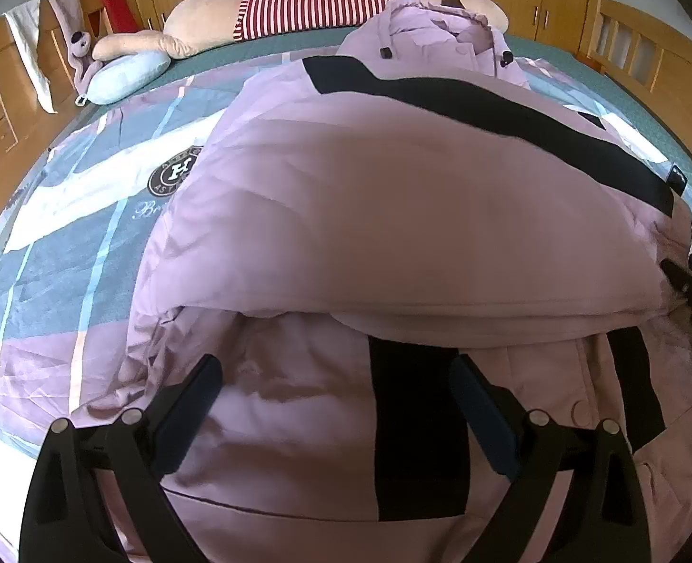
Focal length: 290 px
Prompt: What is the distance between the camera and the pink padded coat @ (406, 200)? (in centimeters) Round it. Just the number.
Response: 11

Prompt: Distance of the point at (459, 230) from the lens? (in centimeters) Round it. Just the number.
Response: 11

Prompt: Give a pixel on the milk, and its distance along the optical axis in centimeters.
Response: Not in this picture

